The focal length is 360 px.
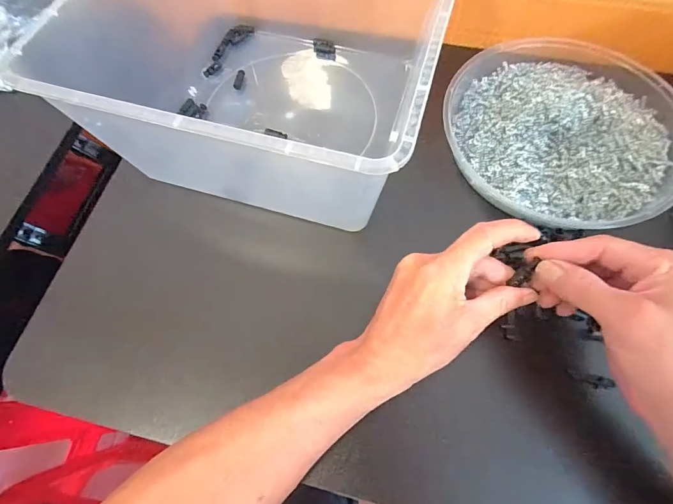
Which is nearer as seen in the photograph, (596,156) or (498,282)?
(498,282)

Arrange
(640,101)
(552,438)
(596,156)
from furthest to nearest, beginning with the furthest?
1. (640,101)
2. (596,156)
3. (552,438)

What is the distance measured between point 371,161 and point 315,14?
40.0 centimetres

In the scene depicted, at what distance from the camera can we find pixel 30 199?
0.40 metres

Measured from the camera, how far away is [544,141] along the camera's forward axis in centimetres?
35.5

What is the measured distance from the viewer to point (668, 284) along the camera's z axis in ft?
0.71

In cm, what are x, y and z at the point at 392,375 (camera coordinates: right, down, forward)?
(3.9, 8.6, 25.3)

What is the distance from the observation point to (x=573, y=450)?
11.69 inches

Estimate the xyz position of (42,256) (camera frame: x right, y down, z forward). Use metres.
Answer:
(-0.359, 0.006, 0.444)

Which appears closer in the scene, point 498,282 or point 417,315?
point 417,315

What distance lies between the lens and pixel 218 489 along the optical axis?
0.744 ft

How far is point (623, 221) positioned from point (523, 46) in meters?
0.22

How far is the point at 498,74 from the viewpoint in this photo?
41.7 centimetres

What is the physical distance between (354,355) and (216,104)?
331 mm

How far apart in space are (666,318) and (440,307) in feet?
0.41

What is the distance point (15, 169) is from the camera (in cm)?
58.0

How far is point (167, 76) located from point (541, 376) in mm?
594

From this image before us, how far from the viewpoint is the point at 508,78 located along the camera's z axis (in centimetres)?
41.1

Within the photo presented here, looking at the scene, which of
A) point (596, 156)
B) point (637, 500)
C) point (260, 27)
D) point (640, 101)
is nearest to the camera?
point (637, 500)

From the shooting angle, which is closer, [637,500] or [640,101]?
[637,500]

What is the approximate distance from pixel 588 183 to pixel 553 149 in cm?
4.6

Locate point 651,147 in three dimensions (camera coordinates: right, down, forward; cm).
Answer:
(30.4, -10.1, 35.0)

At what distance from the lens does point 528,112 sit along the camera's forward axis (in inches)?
14.23
